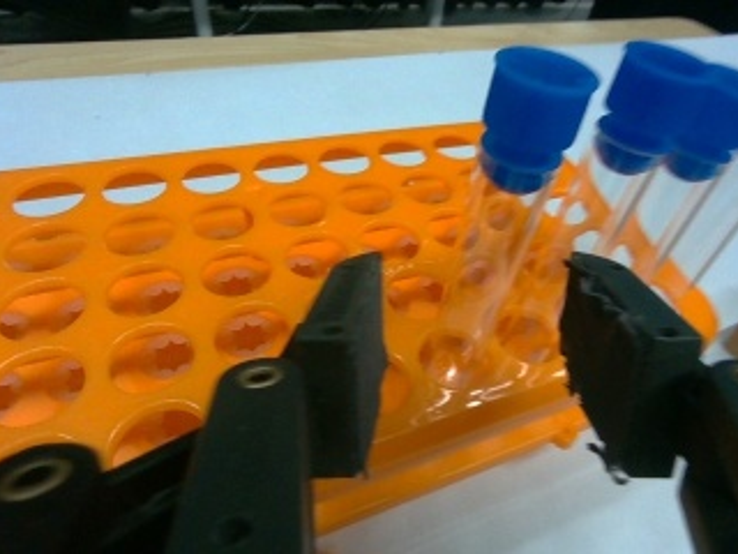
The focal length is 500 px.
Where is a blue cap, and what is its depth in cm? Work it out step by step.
Location: (543, 84)
Endpoints: (496, 182), (554, 54)
Apparent span = √((554 − 496)² + (182 − 54)²) = 141 px
Real span ≈ 2.1 cm
Depth = focal length × real span / apparent span = 500 × 2.1 / 141 = 7.4 cm
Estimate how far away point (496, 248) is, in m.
0.098
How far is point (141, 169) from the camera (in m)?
0.161
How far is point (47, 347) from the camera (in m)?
0.115
